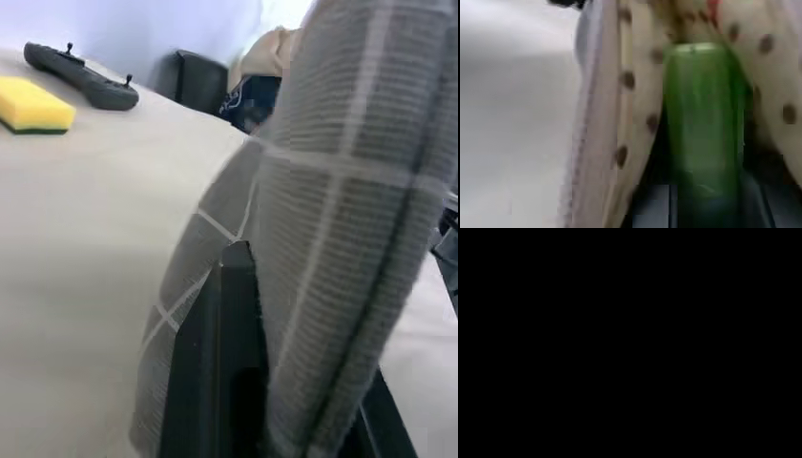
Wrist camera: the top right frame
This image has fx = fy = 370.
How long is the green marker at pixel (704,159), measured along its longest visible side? about 31 mm
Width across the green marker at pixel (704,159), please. about 15 mm
